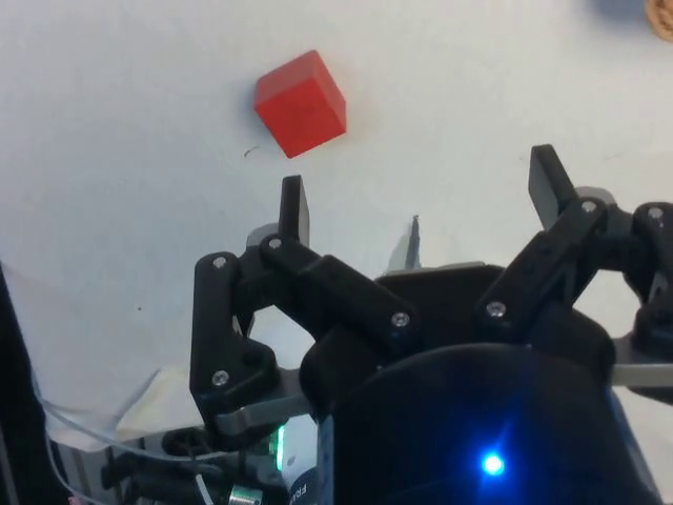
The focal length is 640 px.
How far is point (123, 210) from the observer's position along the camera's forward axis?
56.6cm

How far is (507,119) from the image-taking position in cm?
51.1

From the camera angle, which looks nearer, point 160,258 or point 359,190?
point 359,190

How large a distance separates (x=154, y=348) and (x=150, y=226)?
0.519ft

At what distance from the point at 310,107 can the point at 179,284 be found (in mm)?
253

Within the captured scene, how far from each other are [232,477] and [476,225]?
42.5 centimetres

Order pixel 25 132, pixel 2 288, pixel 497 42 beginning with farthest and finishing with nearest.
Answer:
1. pixel 2 288
2. pixel 25 132
3. pixel 497 42

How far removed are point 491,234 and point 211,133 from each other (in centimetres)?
26.1

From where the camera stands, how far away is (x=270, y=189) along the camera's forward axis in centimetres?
55.2

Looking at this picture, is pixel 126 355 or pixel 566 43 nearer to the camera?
pixel 566 43

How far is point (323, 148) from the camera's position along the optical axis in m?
0.527

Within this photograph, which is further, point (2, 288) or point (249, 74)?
point (2, 288)

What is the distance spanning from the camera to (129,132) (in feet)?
1.703

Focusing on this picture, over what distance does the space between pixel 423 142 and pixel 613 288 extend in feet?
0.826

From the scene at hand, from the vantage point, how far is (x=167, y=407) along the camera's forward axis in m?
0.723

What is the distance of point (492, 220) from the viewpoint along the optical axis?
1.874 feet

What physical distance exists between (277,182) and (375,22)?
155 mm

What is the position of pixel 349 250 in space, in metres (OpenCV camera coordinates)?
(0.010, -0.012, 0.593)

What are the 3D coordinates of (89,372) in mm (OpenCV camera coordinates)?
(-269, 118, 698)

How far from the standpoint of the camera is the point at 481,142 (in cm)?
52.4

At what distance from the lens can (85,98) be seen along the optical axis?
0.501m

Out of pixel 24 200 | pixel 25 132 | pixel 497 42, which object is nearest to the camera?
pixel 497 42

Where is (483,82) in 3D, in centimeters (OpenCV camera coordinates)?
(11.1, -13.9, 49.3)
